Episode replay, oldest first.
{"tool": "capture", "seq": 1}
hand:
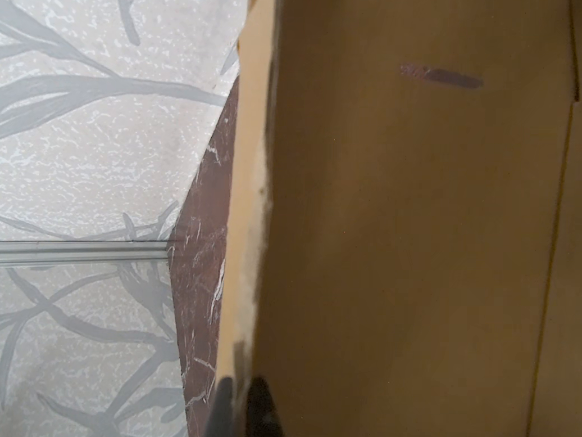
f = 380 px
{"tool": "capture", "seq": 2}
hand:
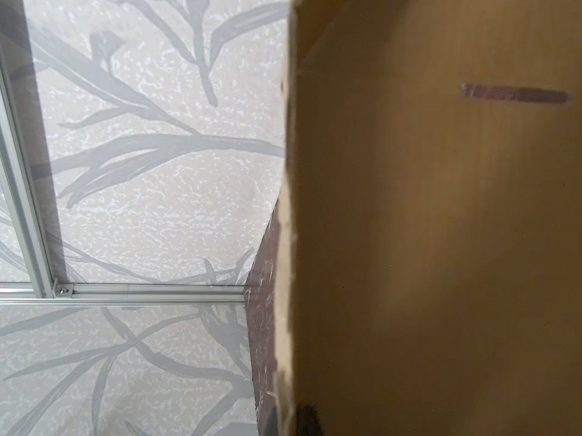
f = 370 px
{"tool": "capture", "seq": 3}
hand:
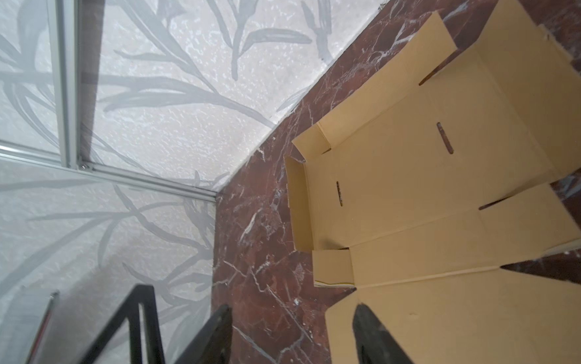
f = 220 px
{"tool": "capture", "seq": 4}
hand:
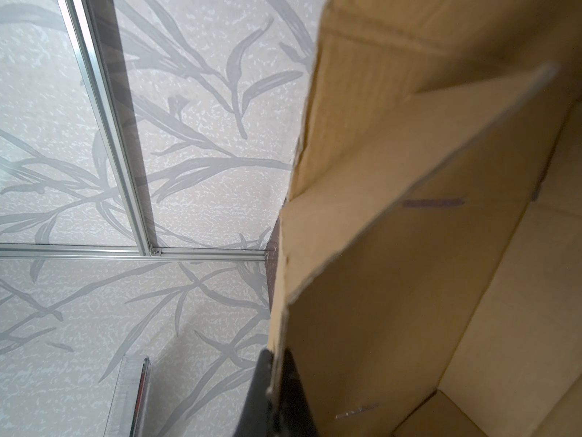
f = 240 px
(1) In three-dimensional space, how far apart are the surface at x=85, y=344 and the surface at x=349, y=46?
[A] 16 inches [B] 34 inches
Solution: B
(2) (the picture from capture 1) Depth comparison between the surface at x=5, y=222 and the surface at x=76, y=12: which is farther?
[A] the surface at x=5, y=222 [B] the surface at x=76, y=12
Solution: A
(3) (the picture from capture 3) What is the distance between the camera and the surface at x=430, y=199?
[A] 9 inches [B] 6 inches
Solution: A
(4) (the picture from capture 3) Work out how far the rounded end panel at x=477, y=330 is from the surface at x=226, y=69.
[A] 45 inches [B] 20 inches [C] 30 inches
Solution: B
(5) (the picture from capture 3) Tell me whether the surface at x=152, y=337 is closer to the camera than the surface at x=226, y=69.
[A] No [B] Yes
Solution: B
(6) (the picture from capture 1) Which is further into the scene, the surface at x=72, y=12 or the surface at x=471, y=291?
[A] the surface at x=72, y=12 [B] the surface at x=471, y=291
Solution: A
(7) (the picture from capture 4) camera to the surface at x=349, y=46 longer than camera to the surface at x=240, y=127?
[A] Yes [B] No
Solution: B
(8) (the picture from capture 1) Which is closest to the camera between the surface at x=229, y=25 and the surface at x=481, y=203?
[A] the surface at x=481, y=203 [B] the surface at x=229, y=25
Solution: A
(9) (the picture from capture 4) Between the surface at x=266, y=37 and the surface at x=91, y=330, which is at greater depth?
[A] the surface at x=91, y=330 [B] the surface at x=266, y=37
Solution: A
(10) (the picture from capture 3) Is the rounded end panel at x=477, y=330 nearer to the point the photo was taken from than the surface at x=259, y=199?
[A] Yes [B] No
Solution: A
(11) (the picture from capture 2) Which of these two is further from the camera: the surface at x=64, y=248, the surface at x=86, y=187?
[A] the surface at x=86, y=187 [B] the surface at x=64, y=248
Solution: B
